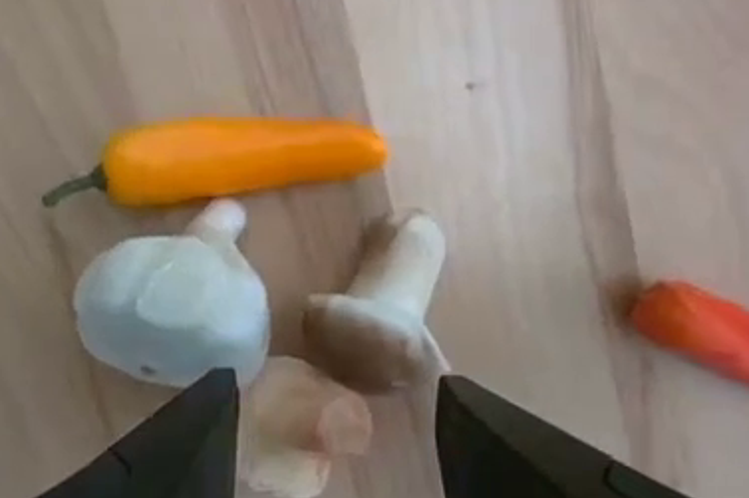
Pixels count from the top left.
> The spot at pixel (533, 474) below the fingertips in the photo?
yes
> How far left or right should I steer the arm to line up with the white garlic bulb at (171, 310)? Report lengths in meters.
0.030 meters to the left
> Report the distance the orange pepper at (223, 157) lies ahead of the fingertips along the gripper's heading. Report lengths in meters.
around 0.029 meters
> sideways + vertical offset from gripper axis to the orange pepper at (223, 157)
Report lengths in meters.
0.023 meters to the left; 0.035 meters up
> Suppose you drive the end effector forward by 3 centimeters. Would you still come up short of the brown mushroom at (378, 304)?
no
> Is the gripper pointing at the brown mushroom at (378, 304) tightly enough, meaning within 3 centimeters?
yes
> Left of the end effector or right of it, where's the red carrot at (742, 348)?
right
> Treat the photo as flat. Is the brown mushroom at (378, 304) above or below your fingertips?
above
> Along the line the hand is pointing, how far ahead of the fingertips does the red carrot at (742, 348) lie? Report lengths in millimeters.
around 17 millimeters
